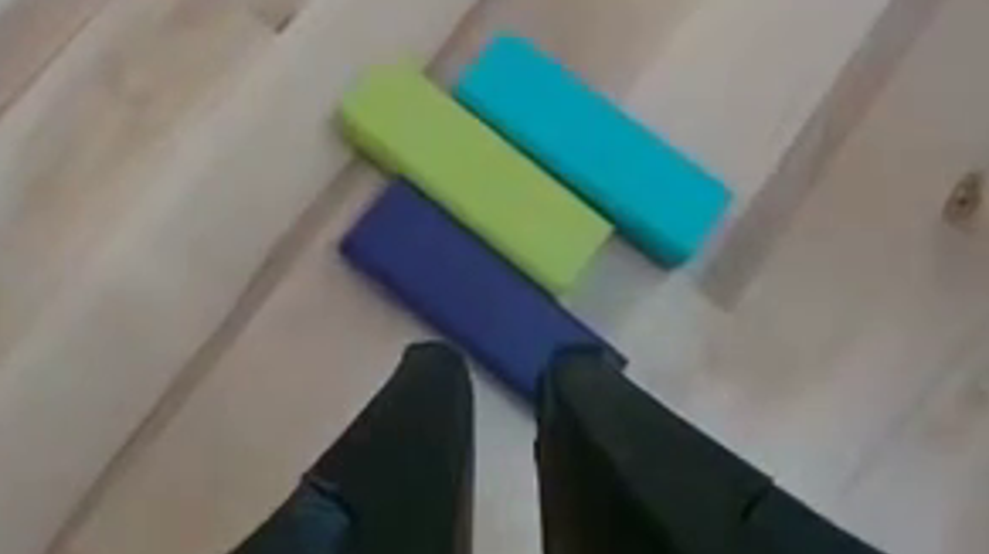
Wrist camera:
- I'd like to know the width of the yellow-green block near 416,134. Report lengths in centimeters.
- 2.4 cm
- What is the longest measurement of the yellow-green block near 416,134 in centimeters?
- 7.6 cm
- Q: distance between the purple block near 416,253 and the yellow-green block near 416,134 in centimeters?
- 3.2 cm
